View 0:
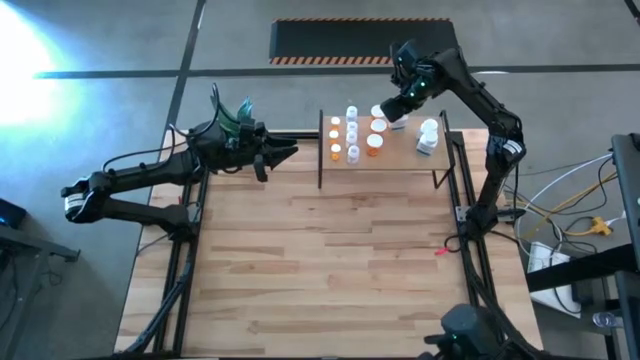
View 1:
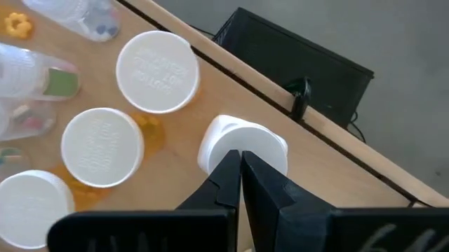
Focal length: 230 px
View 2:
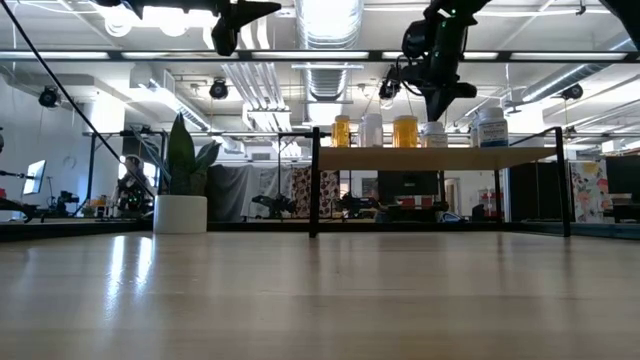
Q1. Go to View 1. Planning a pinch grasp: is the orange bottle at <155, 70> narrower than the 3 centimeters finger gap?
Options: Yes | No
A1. No

